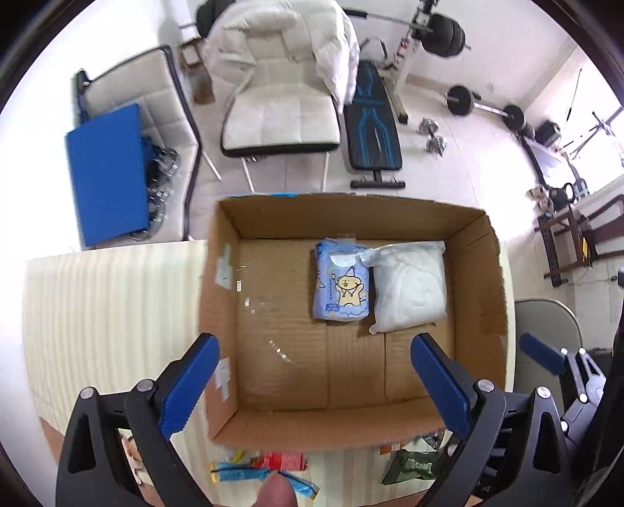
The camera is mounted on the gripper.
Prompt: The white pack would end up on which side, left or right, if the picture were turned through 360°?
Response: right

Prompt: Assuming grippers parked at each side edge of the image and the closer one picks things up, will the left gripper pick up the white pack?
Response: no

